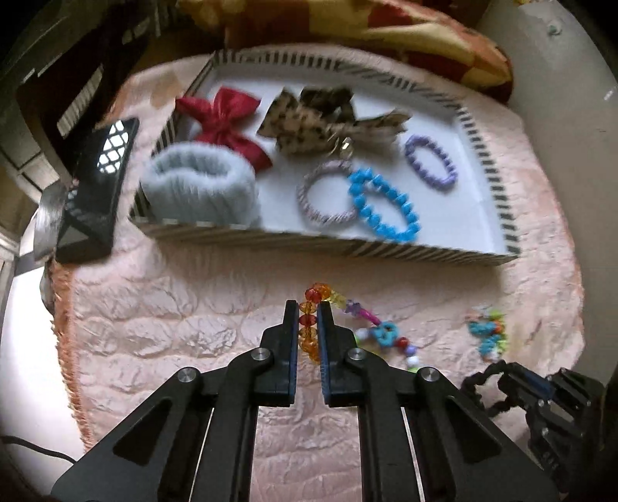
Can you tell if point 277,439 is closer to the camera than point 452,101? True or false?
Answer: True
How far back from point 300,457 is point 255,121 along the optical axis, in cm? Round it. Just the number.
Answer: 8
Is point 359,121 located more distant from the camera compared to point 306,69? True or false?
Answer: False
Please give distance of point 277,439 from point 359,121. Give it in cm. Round it. Just the number.
Answer: 26
Find the distance between point 313,92 and the camera. Give it in cm. Round it. Just the number.
Answer: 20
